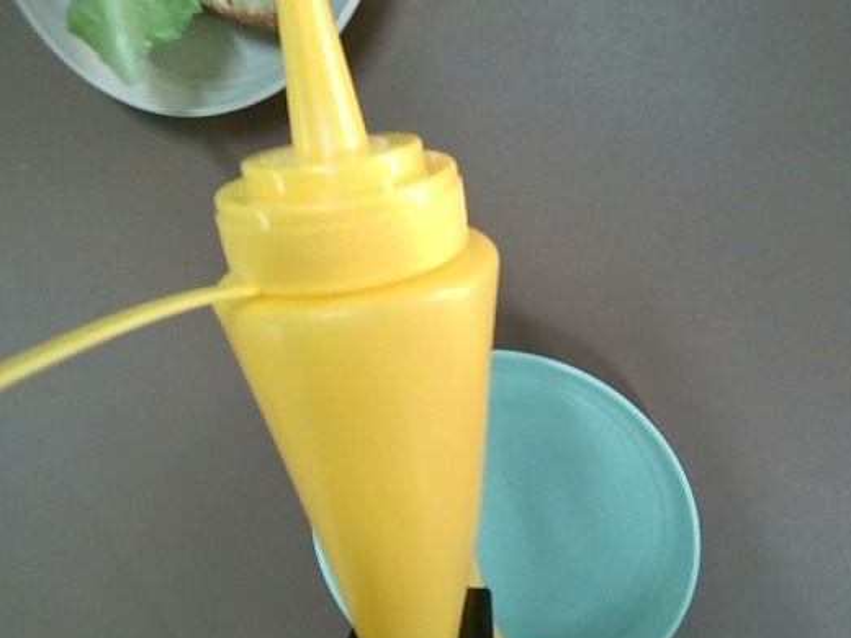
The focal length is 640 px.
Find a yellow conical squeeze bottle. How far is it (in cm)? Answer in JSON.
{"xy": [362, 342], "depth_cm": 8.7}
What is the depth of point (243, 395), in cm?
35.6
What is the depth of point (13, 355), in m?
0.379
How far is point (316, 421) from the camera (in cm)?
9.4
